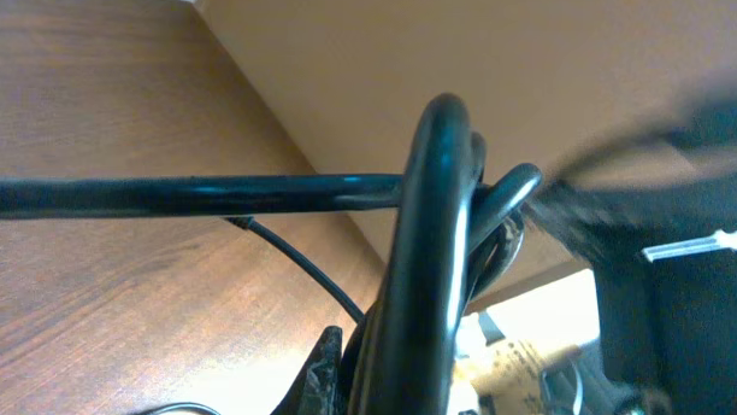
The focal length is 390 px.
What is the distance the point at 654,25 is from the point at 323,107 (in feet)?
1.851

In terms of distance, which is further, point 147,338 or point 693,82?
point 693,82

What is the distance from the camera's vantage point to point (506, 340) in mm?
2598

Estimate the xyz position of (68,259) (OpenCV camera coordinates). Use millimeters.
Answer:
(-286, 50, 365)

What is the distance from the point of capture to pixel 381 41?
718 millimetres

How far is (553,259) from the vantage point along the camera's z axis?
2.433 ft

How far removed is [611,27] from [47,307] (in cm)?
80.1

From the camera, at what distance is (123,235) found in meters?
0.420

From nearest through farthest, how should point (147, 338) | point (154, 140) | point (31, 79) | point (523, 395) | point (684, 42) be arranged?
point (147, 338) → point (31, 79) → point (154, 140) → point (684, 42) → point (523, 395)

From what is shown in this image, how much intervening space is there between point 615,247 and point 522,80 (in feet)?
1.913

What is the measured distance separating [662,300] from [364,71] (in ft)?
2.202

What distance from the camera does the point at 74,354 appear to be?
0.331 meters

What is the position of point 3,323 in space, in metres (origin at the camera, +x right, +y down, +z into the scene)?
(-0.291, 0.093, 0.305)

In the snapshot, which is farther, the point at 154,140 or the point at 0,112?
the point at 154,140

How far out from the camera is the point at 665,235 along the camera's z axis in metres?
0.148

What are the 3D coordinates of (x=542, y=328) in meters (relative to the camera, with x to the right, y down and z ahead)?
(1.108, 0.772, 2.487)

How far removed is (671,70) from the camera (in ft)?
1.976

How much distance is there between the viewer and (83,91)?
0.475 metres

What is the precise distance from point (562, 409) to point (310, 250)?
228.0cm

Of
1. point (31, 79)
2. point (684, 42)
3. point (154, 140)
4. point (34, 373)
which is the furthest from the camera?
point (684, 42)

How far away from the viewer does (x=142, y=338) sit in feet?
1.252

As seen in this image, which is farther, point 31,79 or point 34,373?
point 31,79

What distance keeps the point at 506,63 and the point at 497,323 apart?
225.8 centimetres
